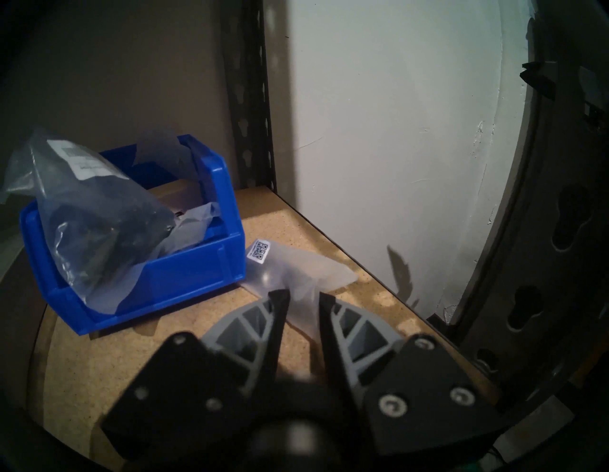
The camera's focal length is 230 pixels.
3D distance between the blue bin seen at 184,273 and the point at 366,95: 368 mm
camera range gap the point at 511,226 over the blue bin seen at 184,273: 439 mm
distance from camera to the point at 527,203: 490 mm
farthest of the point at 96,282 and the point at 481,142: the point at 481,142
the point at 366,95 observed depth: 344 mm
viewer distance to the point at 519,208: 516 mm
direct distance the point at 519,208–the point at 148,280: 766 mm
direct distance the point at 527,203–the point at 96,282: 774 mm
